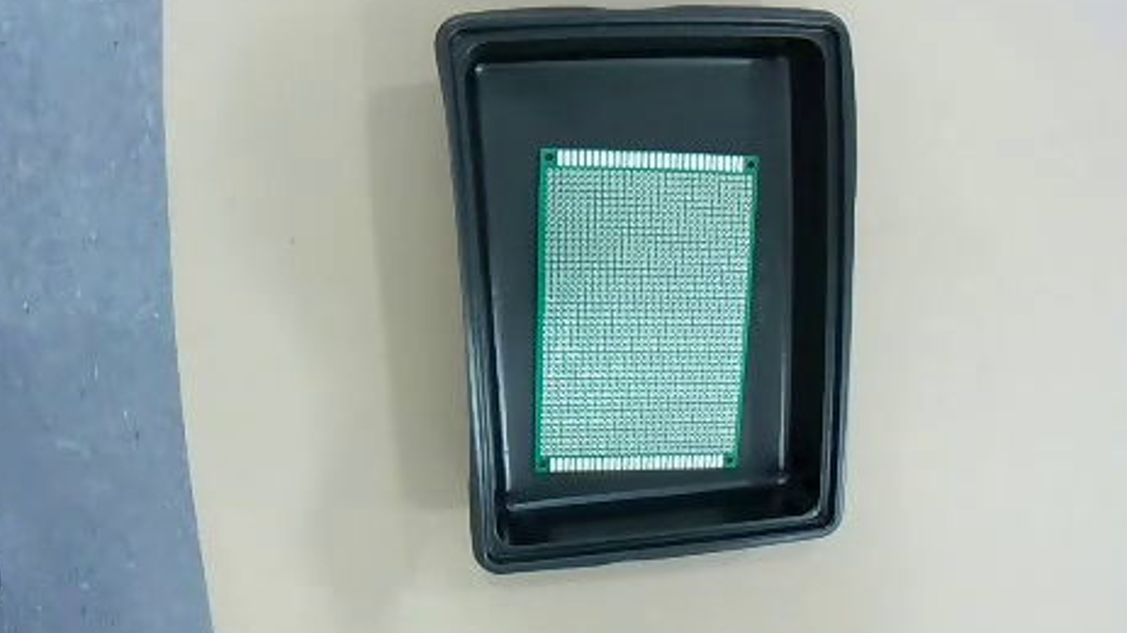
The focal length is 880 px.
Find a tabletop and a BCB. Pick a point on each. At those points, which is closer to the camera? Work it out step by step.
Tabletop: pixel (1074, 612), depth ≈ 37.5 cm
BCB: pixel (648, 307), depth ≈ 31.5 cm
Depths: 31.5 < 37.5
Answer: BCB
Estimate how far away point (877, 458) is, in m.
0.340
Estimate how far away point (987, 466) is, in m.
0.345
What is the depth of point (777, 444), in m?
0.332
